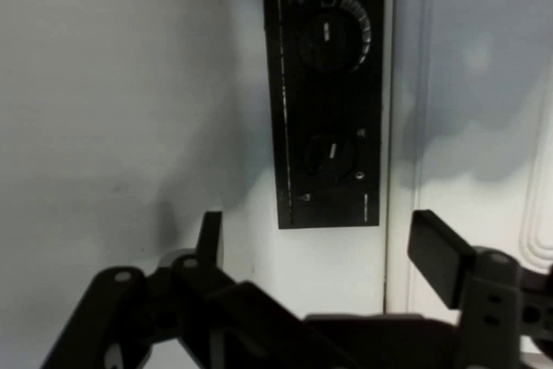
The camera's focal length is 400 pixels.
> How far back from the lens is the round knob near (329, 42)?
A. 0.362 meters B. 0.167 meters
B
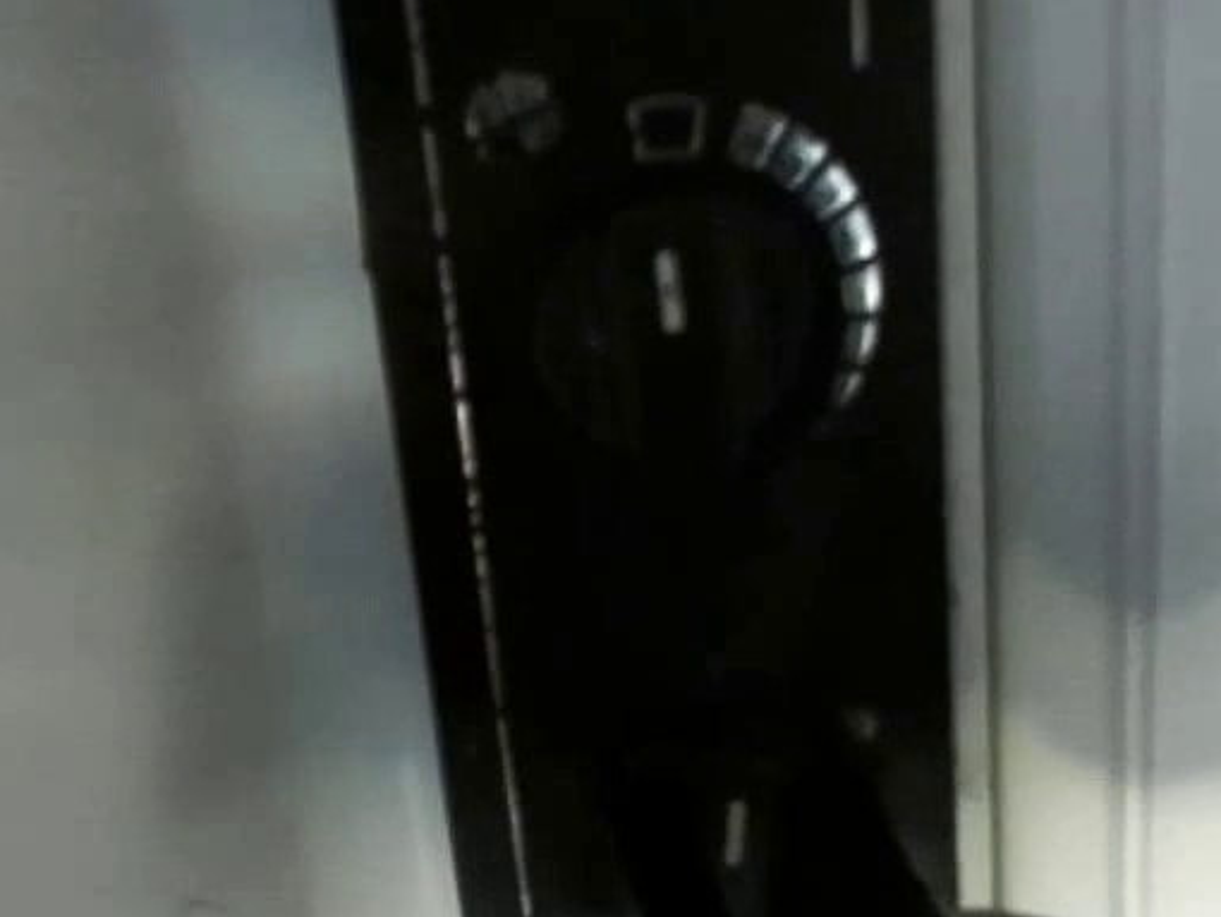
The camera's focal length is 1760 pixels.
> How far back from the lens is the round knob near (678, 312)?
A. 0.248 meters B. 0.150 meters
B
